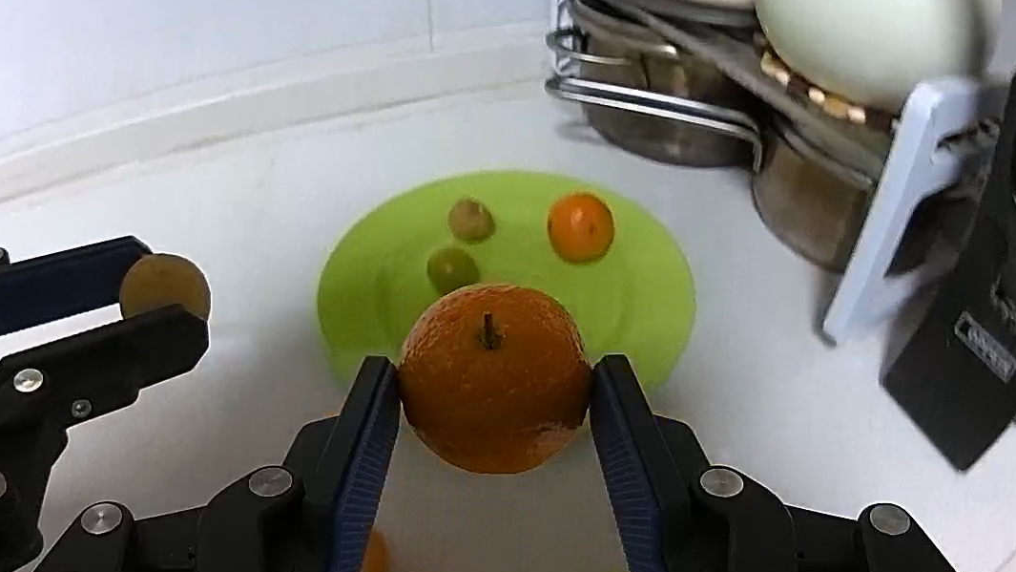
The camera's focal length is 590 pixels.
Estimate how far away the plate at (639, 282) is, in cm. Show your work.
True size ≈ 22.4 cm
Edges: (320, 272), (694, 282)
Size in pixels = √((694 - 320)² + (282 - 272)²) = 374 px
Distance = focal length · true size / size in pixels = 590 · 22.4 / 374 = 35.3 cm
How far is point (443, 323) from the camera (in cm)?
10.9
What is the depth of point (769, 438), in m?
0.261
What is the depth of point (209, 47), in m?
0.488
